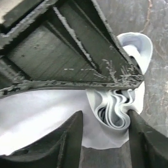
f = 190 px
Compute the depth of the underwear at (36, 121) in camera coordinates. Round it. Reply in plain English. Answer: The z-distance from the camera to the underwear at (36, 121) is 7 inches.
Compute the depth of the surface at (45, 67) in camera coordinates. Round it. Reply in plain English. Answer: The z-distance from the camera to the surface at (45, 67) is 4 inches.
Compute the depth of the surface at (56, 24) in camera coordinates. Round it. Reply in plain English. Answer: The z-distance from the camera to the surface at (56, 24) is 4 inches.
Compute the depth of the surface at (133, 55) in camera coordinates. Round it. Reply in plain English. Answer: The z-distance from the camera to the surface at (133, 55) is 6 inches.
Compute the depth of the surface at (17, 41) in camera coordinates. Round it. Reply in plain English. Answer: The z-distance from the camera to the surface at (17, 41) is 4 inches.
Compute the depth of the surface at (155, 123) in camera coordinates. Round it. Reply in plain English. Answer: The z-distance from the camera to the surface at (155, 123) is 6 inches.
